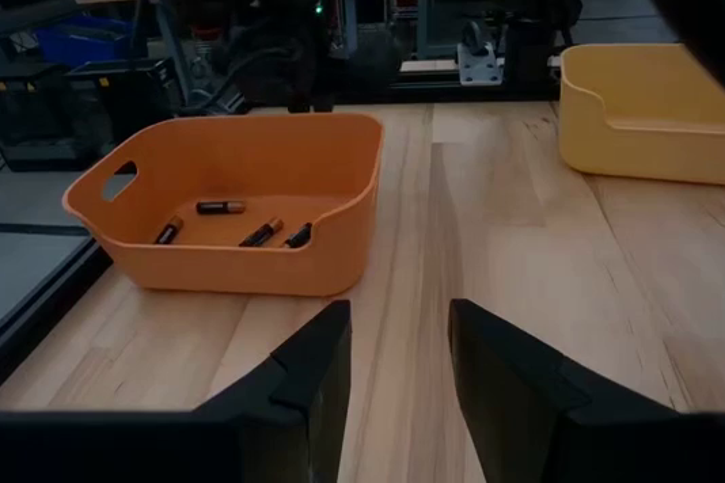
The image puts the orange bin at (293,163) at a depth of 38 centimetres.
Moving straight along its axis, the tool tip reaches the level of the yellow bin at (674,148) after 26 centimetres.
The left/right gap between the gripper fingers and the orange bin at (293,163) measures 6 centimetres left.
The in-plane displacement between the gripper axis and the yellow bin at (674,148) amounts to 24 centimetres right and 1 centimetre up.
